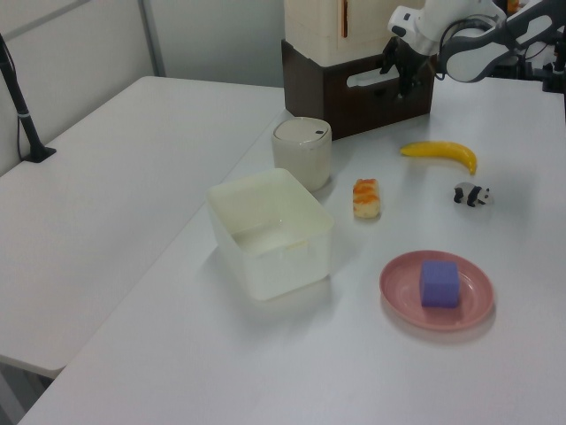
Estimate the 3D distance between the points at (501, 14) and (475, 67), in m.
0.141
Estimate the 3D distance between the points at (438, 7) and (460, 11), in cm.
4.4
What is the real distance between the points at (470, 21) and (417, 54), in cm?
15.1
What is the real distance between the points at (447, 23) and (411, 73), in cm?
17.5
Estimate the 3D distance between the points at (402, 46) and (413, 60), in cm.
4.0
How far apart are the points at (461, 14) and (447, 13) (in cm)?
2.8
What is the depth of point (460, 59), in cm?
105.1
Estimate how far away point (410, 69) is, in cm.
125.7
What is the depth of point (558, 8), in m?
0.921
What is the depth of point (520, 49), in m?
0.997
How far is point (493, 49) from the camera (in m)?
1.014
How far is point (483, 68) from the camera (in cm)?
105.0
